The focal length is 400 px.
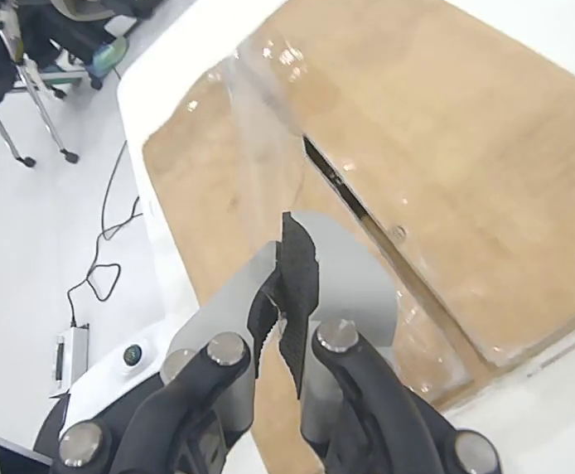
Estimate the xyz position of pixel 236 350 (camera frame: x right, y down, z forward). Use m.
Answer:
(-0.012, 0.024, 0.084)

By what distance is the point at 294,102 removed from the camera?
0.904ft

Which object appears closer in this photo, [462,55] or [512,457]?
[462,55]

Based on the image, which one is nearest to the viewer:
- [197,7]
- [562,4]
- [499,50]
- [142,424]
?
[142,424]

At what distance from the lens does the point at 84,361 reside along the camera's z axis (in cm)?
150.9

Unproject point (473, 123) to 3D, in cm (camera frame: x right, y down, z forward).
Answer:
(9.3, -5.8, 20.0)

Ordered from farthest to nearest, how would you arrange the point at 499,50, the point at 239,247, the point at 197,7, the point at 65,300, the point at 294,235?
the point at 65,300
the point at 197,7
the point at 239,247
the point at 499,50
the point at 294,235

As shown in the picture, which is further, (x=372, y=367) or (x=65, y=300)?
(x=65, y=300)

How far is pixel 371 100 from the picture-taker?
240 millimetres

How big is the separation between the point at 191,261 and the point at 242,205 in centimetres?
5.5

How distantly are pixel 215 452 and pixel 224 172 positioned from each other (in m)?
0.229

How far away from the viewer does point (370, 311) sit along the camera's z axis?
0.094m

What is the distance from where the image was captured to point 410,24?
0.244 meters

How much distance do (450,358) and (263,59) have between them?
0.249 m

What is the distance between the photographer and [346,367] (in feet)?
0.259

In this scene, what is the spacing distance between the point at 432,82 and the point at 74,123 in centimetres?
236.7

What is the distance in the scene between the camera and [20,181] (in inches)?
88.99

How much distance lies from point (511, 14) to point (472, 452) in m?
0.453

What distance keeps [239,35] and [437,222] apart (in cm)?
54.2

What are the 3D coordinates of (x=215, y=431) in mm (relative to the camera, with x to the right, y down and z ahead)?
(-16, 41, 82)

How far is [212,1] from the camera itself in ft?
2.261

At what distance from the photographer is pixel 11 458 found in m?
0.675

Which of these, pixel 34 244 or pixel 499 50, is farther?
pixel 34 244
